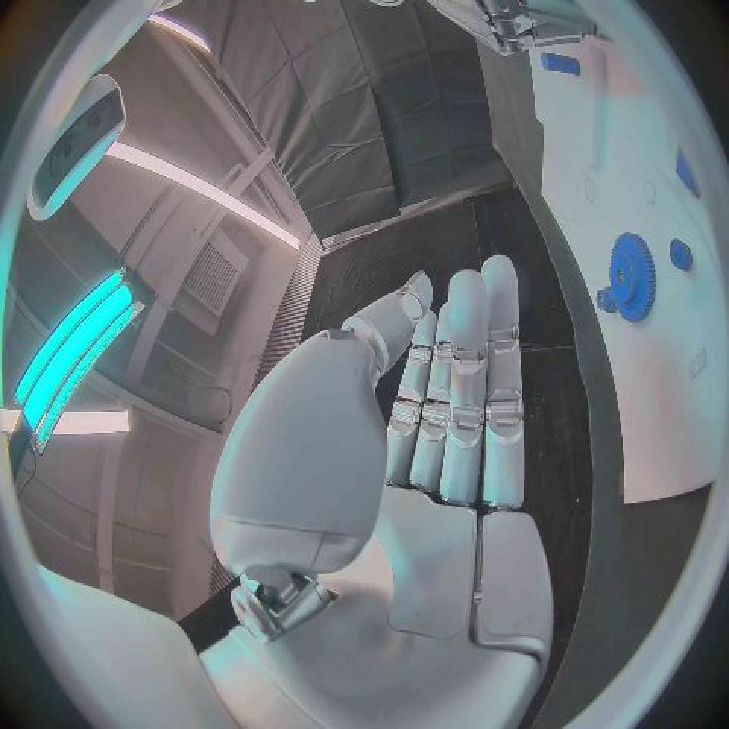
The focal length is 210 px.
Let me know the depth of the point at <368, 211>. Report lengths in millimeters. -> I'd say 1118mm.
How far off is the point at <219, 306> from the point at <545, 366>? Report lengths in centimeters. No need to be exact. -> It comes to 237cm.
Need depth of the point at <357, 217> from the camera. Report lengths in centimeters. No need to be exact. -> That's 117cm.
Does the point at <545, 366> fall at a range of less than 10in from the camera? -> No.
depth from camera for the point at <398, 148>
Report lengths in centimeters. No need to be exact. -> I'd estimate 80cm.
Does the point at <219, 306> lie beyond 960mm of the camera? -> Yes.
